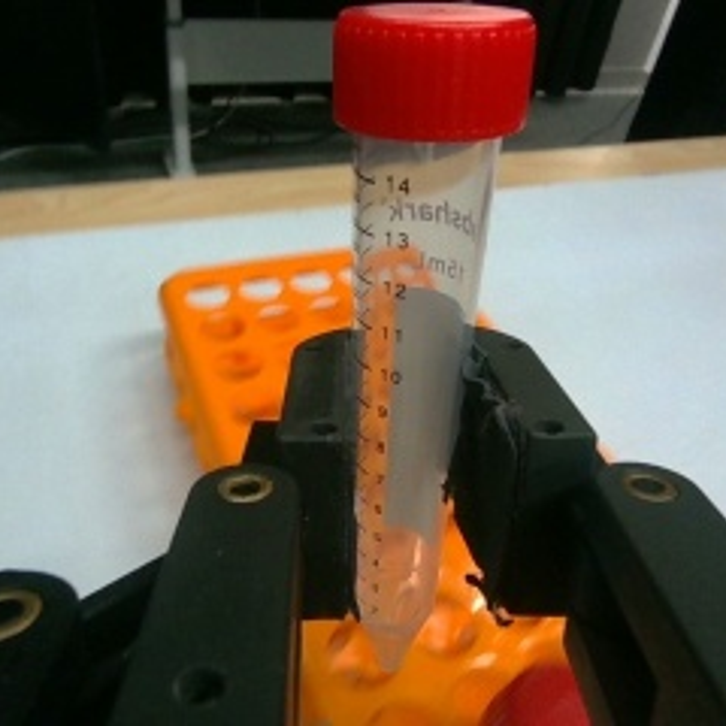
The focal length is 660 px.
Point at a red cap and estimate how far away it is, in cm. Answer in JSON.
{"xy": [431, 74], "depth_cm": 6.6}
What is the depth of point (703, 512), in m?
0.067
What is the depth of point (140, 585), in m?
0.069
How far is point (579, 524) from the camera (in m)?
0.074
